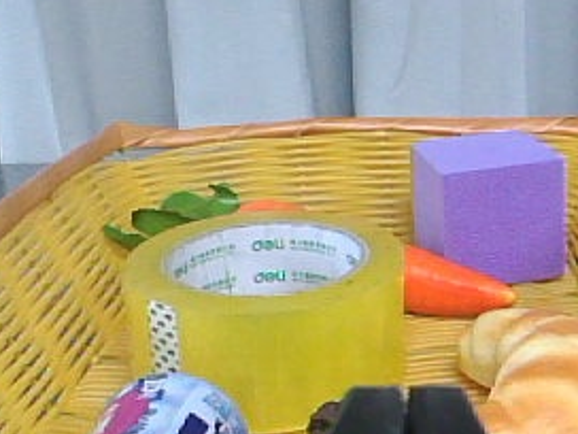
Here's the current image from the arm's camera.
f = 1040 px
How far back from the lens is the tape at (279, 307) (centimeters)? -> Somewhere near 36.5 centimeters.
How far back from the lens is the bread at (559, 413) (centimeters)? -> Somewhere near 32.2 centimeters.
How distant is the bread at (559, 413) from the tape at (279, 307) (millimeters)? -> 105 millimeters
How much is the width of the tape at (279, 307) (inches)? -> Probably around 4.0 inches.
